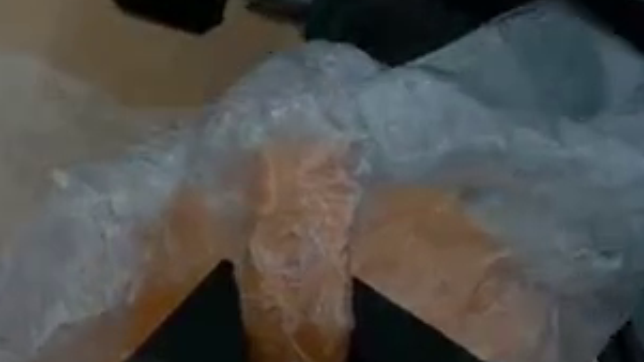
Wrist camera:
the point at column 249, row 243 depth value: 8.7 cm
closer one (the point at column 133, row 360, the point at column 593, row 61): the point at column 133, row 360
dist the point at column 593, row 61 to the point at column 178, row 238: 9.5 cm
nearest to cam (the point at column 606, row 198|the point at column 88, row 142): the point at column 606, row 198
